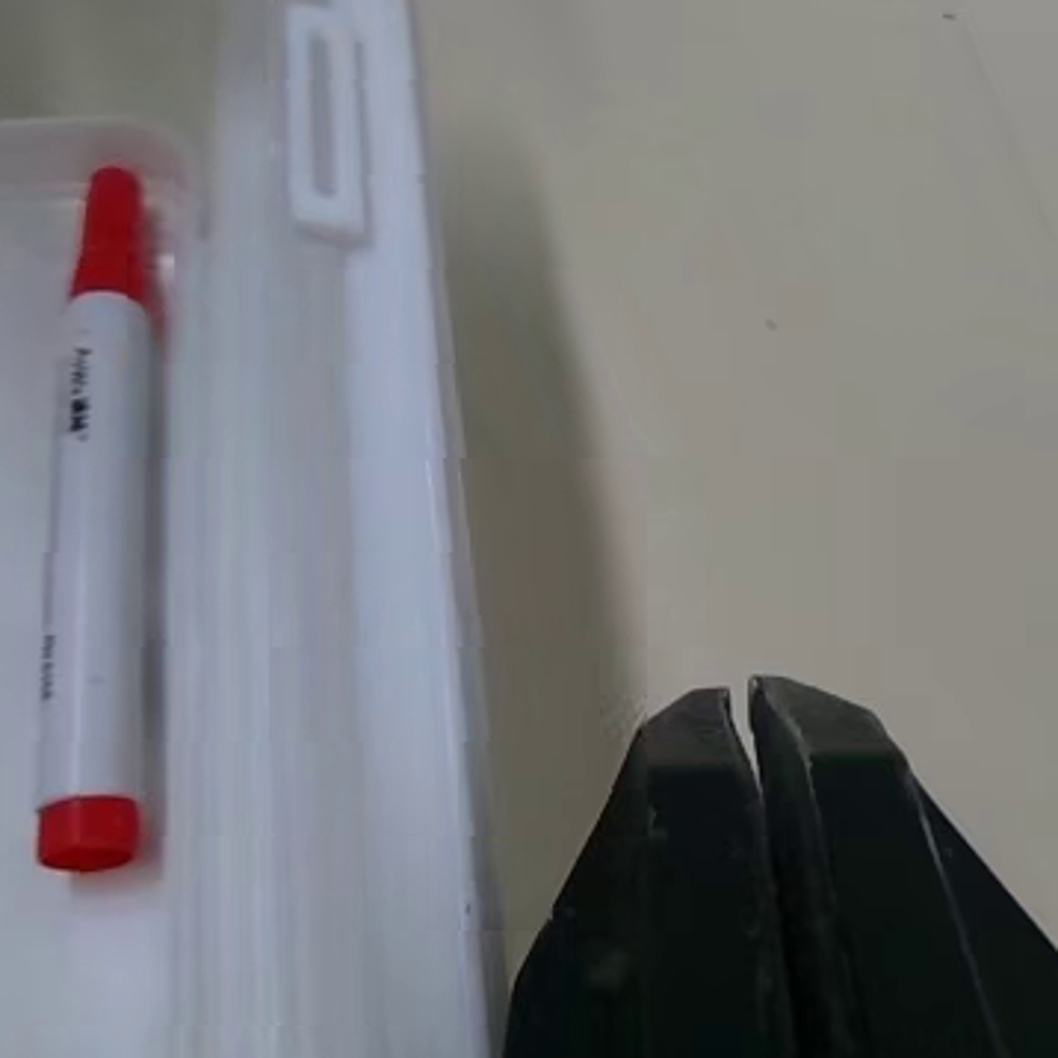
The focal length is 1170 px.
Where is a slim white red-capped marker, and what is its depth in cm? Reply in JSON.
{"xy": [93, 828], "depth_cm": 15.5}
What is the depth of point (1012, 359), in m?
0.222
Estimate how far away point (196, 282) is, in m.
0.198
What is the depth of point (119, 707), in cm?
16.4
